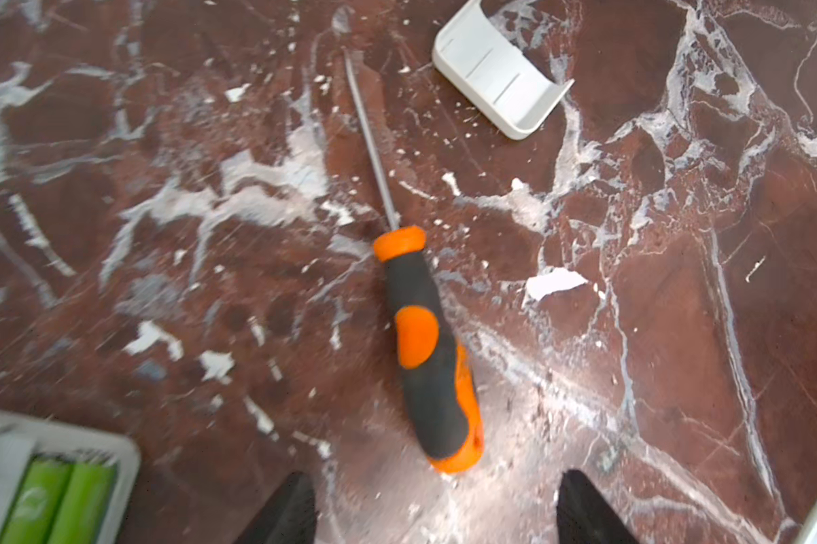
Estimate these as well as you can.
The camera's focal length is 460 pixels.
**Can you tell how far the orange-and-black screwdriver located at (426, 354) is from the camera?
a) 3.5 inches b) 6.1 inches**
b)

